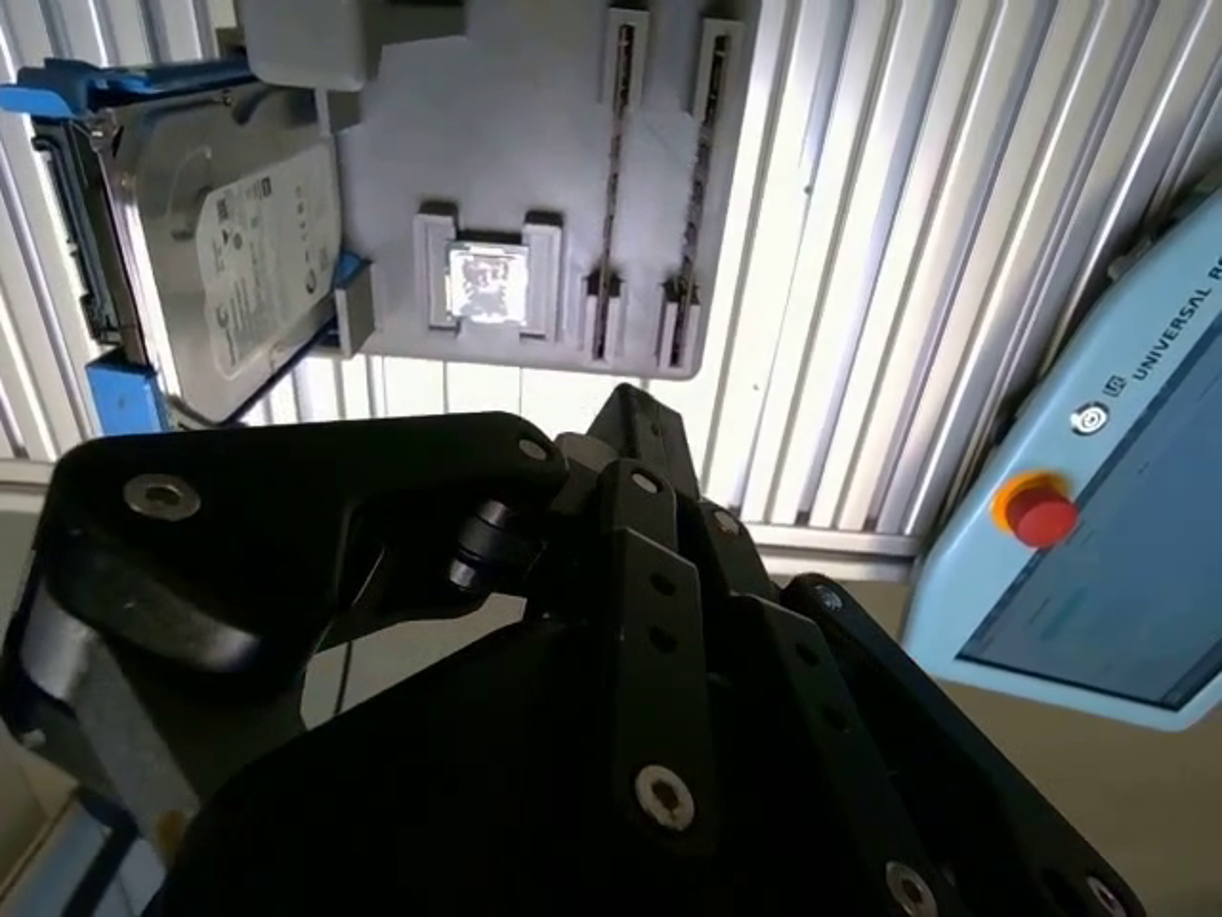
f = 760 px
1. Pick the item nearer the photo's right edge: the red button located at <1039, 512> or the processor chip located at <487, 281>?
The red button
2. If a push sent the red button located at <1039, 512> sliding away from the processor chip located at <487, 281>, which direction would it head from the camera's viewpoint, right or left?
Right
